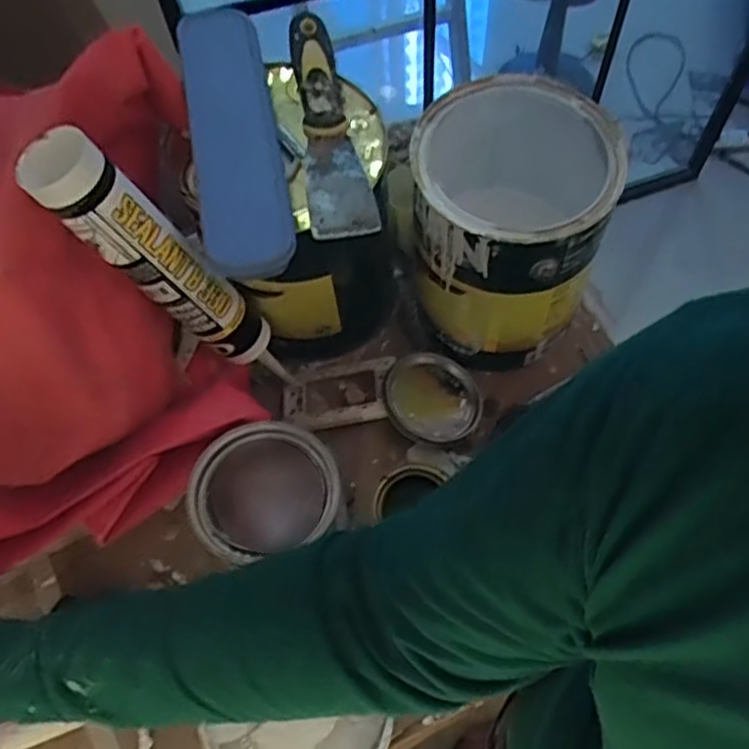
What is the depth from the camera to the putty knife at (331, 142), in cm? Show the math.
Opposite edges: (315, 15), (343, 238)
Actual size across the line of sight ≈ 16.4 cm
Size in the image = √((343 - 315)² + (238 - 15)²) = 225 px
Focal length ≈ 700 px
Depth = focal length · actual size / size in the image = 700 · 16.4 / 225 = 51.0 cm
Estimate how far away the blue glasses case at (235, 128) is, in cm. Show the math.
Opposite edges: (220, 8), (254, 279)
Actual size across the line of sight ≈ 18.7 cm
Size in the image = √((254 - 220)² + (279 - 8)²) = 273 px
Depth = focal length · actual size / size in the image = 700 · 18.7 / 273 = 47.9 cm
